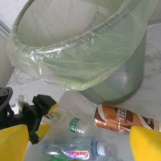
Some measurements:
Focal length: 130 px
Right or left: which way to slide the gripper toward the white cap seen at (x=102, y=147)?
That's right.
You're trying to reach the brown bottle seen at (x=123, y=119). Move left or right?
For the brown bottle seen at (x=123, y=119), it's right.
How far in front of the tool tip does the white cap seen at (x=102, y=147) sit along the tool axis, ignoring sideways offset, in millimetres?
Estimated 148 millimetres.
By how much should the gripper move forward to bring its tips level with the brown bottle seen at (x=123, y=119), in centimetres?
About 17.4 centimetres along the axis.
